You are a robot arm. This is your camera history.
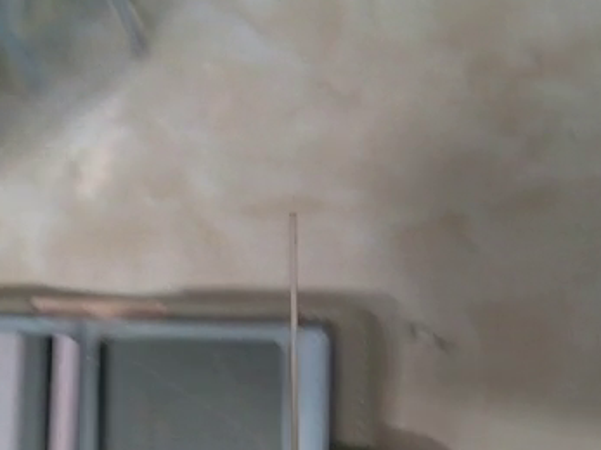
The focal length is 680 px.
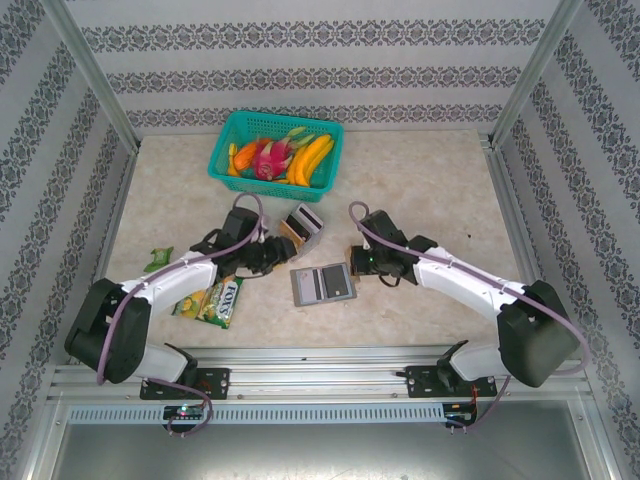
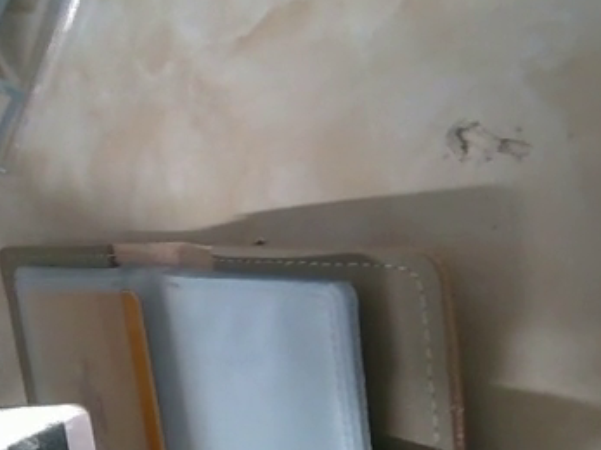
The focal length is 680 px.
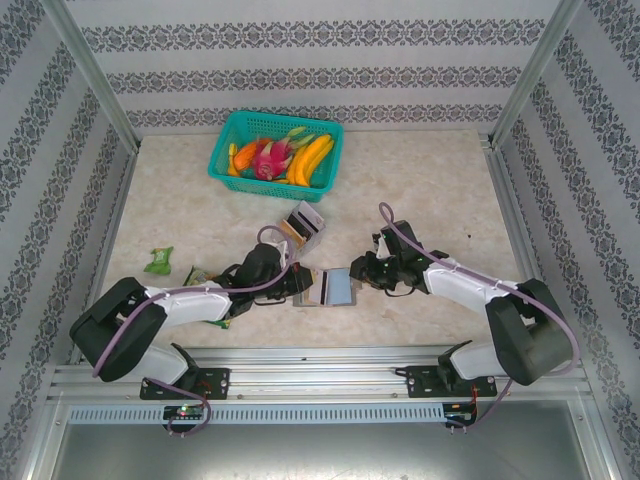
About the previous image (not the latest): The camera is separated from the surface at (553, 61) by 106 millimeters.
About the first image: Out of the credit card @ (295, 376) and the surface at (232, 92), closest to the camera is the credit card @ (295, 376).
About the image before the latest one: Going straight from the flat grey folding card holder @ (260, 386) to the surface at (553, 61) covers 78 millimeters.
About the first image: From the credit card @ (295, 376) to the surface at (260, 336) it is 15 millimeters.
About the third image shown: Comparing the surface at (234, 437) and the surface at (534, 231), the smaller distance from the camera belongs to the surface at (534, 231).
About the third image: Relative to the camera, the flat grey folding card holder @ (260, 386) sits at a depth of 134 millimeters.
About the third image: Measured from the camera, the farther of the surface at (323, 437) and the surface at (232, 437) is the surface at (232, 437).
